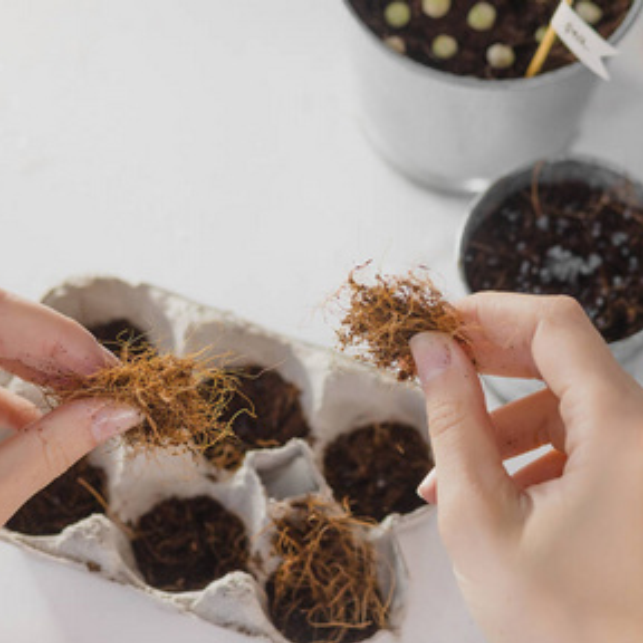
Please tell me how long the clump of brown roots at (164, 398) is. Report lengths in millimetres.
65

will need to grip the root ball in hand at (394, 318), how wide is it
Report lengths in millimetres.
42

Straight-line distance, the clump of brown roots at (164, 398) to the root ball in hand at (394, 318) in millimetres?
86

